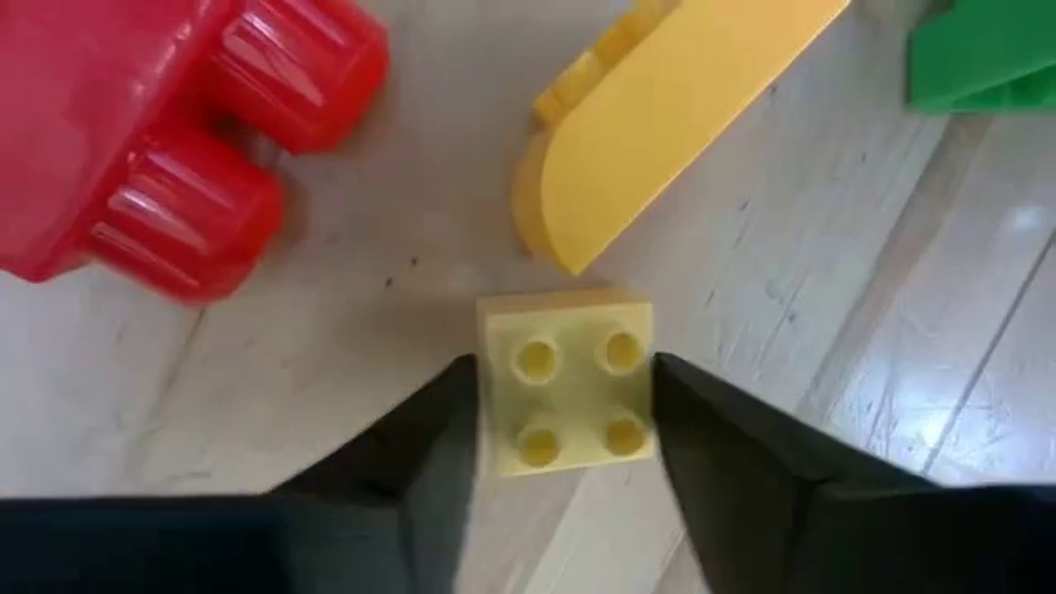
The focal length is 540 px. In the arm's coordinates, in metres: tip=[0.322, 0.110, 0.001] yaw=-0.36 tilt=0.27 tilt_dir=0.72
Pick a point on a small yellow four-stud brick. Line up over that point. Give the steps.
Small yellow four-stud brick: at (561, 396)
Spot straight below the gripper: (579, 385)
Error right in the image: about -0.005 m
Error up in the image: about 0.000 m
Image right, in the arm's axes = (cos(yaw), sin(yaw)) = (cos(-0.36), sin(-0.36)) = (0.936, -0.352)
Image up, in the arm's axes = (-sin(yaw), cos(yaw)) = (0.352, 0.936)
Move = error right * image right + error up * image up = -0.005 * (0.936, -0.352) + 0.000 * (0.352, 0.936) = (-0.005, 0.002) m
New position = tip + move = (0.322, 0.110) + (-0.005, 0.002) = (0.317, 0.112) m
Distance to move = sqrt((-0.005)^2 + 0.002^2) = 0.005 m
Already lined up (within 0.02 m)? 0.005 < 0.02, so yes
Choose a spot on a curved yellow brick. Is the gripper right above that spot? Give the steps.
Curved yellow brick: at (660, 116)
Spot straight below the gripper: (579, 385)
Error right in the image: about 0.007 m
Error up in the image: about 0.049 m
Image right, in the arm's axes = (cos(yaw), sin(yaw)) = (cos(-0.36), sin(-0.36)) = (0.936, -0.352)
Image up, in the arm's axes = (-sin(yaw), cos(yaw)) = (0.352, 0.936)
Move = error right * image right + error up * image up = 0.007 * (0.936, -0.352) + 0.049 * (0.352, 0.936) = (0.024, 0.043) m
New position = tip + move = (0.322, 0.110) + (0.024, 0.043) = (0.346, 0.153) m
Distance to move = sqrt(0.024^2 + 0.043^2) = 0.049 m
Lined up (within 0.02 m)? 0.049 >= 0.02, so no
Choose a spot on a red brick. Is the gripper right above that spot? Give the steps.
Red brick: at (165, 149)
Spot straight below the gripper: (579, 385)
Error right in the image: about -0.065 m
Error up in the image: about 0.043 m
Image right, in the arm's axes = (cos(yaw), sin(yaw)) = (cos(-0.36), sin(-0.36)) = (0.936, -0.352)
Image up, in the arm's axes = (-sin(yaw), cos(yaw)) = (0.352, 0.936)
Move = error right * image right + error up * image up = -0.065 * (0.936, -0.352) + 0.043 * (0.352, 0.936) = (-0.046, 0.063) m
New position = tip + move = (0.322, 0.110) + (-0.046, 0.063) = (0.276, 0.173) m
Distance to move = sqrt((-0.046)^2 + 0.063^2) = 0.078 m
Lined up (within 0.02 m)? 0.078 >= 0.02, so no
